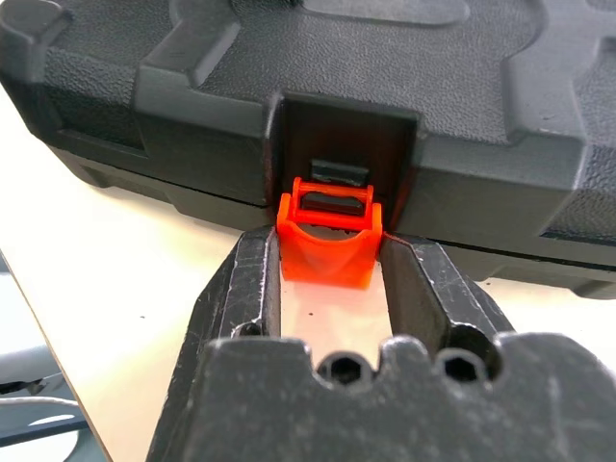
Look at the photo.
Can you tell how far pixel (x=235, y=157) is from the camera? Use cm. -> ~9.8 cm
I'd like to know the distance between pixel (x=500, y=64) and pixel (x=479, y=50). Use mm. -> ~7 mm
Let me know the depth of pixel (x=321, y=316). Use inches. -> ~5.2 in
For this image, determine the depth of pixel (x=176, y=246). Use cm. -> ~14.9 cm
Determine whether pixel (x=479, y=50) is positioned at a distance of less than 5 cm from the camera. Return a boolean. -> false
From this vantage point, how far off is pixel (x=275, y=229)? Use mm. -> ~103 mm
